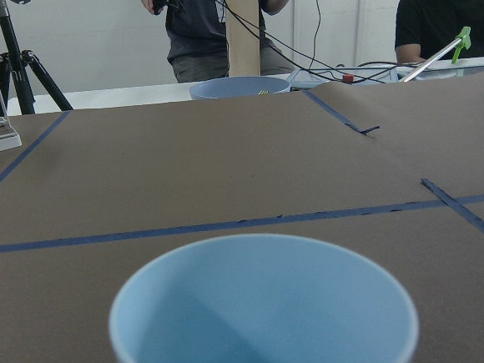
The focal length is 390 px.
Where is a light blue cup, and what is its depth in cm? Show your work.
Pixel: (239, 86)
Edges: (189, 90), (289, 82)
Size in pixels = √((289 - 189)² + (90 - 82)²) = 100 px
Physical size ≈ 19.9 cm
Distance = focal length × physical size / size in pixels = 390 × 19.9 / 100 = 77.6 cm
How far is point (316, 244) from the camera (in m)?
0.170
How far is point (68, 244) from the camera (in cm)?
28.7
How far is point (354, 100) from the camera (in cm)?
58.5
